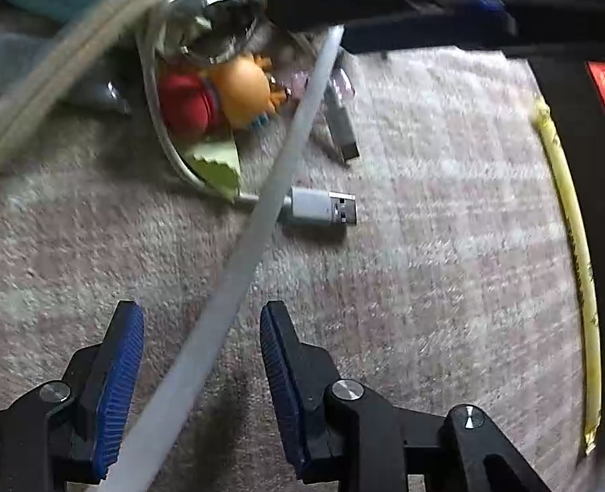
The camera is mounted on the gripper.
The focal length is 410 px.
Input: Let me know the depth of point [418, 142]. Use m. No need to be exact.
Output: 0.19 metres.
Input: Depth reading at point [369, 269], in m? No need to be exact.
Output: 0.16 metres.
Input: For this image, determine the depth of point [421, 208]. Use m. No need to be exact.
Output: 0.18 metres.
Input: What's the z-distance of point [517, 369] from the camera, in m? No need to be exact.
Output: 0.20 metres.
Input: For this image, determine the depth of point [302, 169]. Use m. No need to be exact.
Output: 0.16 metres.
